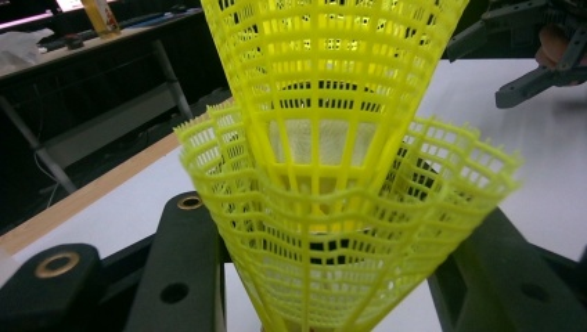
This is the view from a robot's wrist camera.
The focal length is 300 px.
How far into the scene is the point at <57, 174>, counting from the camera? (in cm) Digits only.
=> 140.7
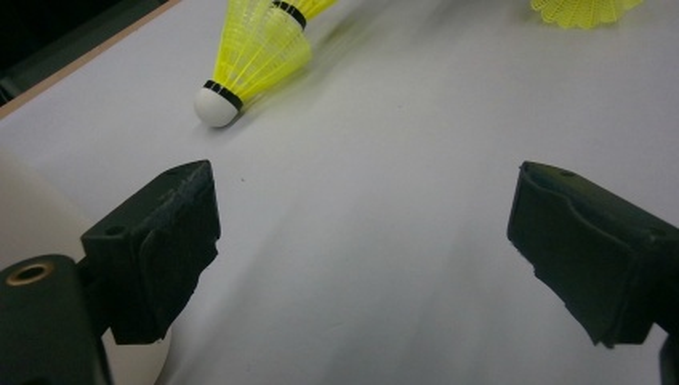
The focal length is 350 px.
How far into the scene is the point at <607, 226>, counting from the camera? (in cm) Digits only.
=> 6.6
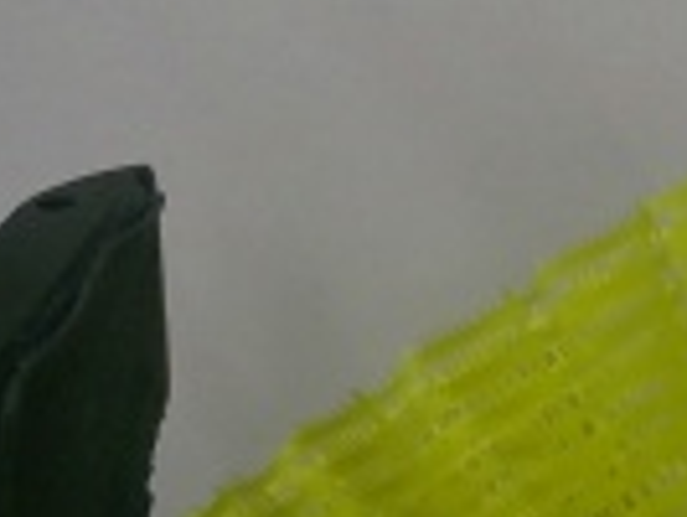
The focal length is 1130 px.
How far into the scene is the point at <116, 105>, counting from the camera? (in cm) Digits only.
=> 16.7
